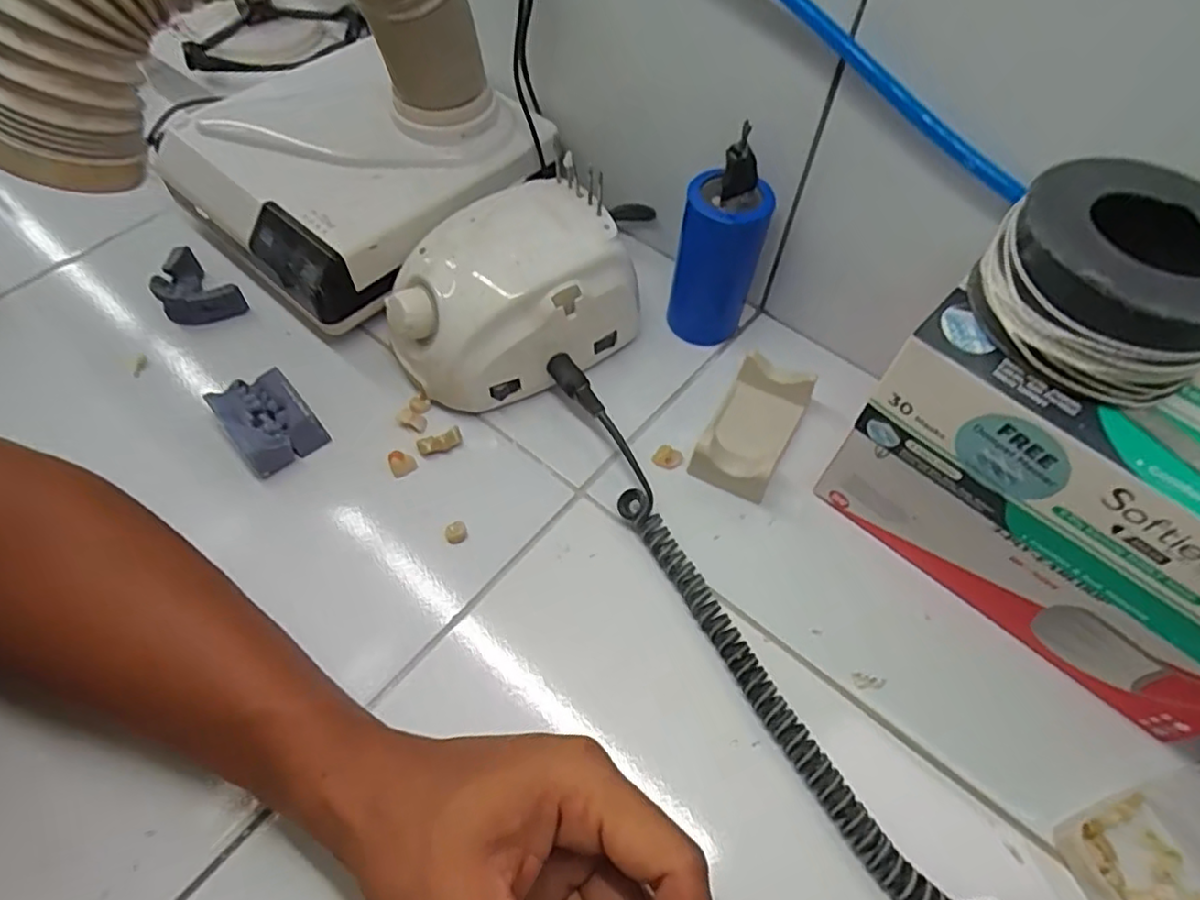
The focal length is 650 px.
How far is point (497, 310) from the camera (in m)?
0.361
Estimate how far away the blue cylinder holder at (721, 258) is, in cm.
41.1
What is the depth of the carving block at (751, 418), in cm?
38.6
